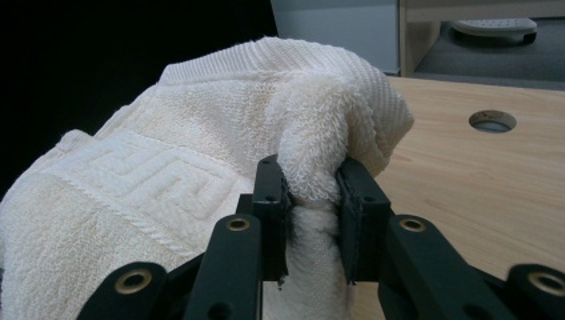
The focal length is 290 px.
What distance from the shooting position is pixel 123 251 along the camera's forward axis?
91 mm

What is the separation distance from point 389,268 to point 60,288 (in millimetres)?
103

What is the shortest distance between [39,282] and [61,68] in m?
1.038

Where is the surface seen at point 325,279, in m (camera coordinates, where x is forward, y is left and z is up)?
(0.084, -0.013, -0.035)

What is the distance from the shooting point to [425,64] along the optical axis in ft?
5.197

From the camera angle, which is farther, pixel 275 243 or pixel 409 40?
pixel 409 40

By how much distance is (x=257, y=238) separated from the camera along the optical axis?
0.064 meters

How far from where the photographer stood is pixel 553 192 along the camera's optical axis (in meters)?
0.275

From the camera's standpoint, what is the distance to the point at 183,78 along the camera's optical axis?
168 mm

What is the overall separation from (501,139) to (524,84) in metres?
1.247

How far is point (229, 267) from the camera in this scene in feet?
0.182

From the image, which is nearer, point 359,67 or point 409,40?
point 359,67

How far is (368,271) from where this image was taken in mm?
77

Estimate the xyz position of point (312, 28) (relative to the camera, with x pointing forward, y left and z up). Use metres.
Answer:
(1.548, -0.163, 0.702)

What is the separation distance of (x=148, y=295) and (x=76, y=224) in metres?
0.075

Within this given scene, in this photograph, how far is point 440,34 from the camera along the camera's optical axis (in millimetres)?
1789

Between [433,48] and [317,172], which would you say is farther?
[433,48]
